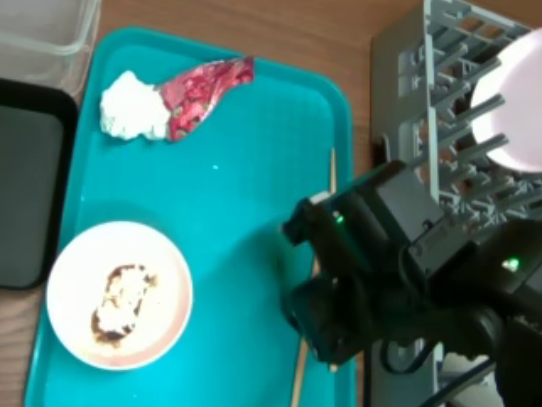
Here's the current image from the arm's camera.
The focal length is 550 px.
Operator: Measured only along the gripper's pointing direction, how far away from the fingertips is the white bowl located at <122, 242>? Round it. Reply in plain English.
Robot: Roughly 33 cm.
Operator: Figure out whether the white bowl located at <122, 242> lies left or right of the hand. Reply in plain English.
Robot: Easy: left.
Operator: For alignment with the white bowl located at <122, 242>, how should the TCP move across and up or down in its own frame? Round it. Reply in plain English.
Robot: It's 10 cm left and 22 cm down.
